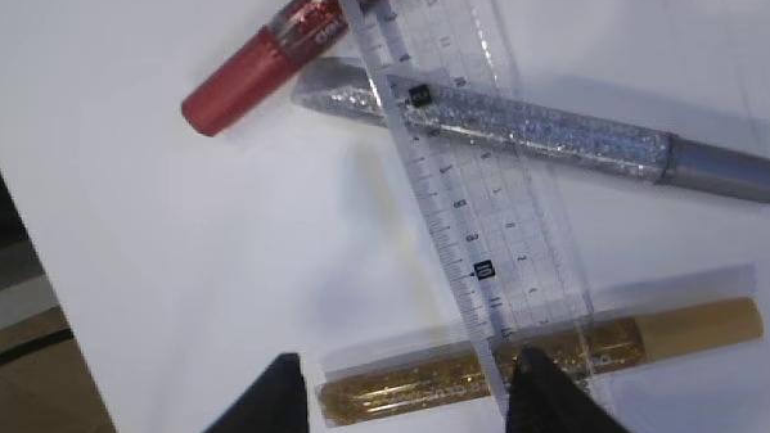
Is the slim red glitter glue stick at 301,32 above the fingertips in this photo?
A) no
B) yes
B)
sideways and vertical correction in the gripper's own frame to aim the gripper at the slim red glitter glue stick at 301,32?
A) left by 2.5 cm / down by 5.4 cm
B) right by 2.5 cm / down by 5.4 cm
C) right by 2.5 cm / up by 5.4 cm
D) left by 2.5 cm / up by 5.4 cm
D)
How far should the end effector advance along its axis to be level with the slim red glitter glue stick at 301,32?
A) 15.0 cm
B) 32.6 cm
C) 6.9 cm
C)
